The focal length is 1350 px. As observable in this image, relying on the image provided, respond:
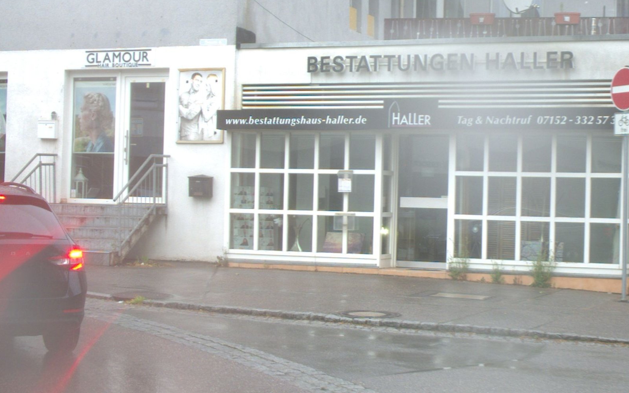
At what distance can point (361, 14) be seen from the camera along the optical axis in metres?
28.2

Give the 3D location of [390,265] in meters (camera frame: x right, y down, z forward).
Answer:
(1.20, 1.07, 21.22)

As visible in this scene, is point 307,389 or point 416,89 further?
point 416,89

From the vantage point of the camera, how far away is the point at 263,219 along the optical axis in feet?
73.5

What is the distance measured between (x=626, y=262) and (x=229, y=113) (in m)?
7.08

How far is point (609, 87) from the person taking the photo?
20.6 meters

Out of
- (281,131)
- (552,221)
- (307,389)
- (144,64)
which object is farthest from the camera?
(144,64)

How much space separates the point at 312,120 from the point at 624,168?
4.88 meters

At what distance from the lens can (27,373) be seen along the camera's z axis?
10637 millimetres

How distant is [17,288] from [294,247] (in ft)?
37.2

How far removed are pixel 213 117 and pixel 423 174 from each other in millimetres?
5306

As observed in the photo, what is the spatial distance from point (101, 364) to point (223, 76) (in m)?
12.2

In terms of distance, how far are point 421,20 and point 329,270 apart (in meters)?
10.4

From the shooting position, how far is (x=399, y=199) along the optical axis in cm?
2182

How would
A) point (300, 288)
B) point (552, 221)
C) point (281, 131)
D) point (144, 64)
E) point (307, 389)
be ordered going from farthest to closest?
point (144, 64) > point (281, 131) > point (552, 221) > point (300, 288) > point (307, 389)

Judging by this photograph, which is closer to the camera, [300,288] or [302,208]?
[300,288]

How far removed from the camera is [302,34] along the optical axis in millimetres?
24942

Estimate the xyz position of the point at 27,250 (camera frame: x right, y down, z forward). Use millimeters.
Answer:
(-2247, 419, 10633)

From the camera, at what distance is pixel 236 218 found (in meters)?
22.4

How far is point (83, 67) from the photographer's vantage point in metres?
24.0

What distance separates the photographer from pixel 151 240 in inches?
917

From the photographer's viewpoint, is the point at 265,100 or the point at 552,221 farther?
the point at 265,100

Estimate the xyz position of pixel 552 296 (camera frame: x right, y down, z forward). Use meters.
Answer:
(3.51, 1.47, 19.86)
